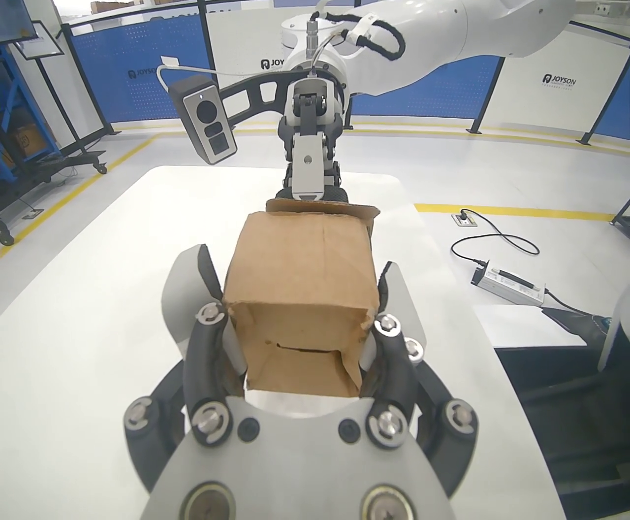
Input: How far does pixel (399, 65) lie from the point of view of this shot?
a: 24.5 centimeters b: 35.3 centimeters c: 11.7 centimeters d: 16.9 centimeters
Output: a
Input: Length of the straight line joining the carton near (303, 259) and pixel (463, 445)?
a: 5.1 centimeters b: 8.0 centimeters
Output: b
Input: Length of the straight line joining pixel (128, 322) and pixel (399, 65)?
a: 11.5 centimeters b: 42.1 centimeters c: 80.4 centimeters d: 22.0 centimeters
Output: b
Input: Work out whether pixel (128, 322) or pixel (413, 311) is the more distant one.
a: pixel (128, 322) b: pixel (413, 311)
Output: a
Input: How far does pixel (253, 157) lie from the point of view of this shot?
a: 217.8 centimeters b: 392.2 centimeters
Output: a
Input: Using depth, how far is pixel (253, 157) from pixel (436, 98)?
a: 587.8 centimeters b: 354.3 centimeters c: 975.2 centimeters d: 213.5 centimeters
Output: d
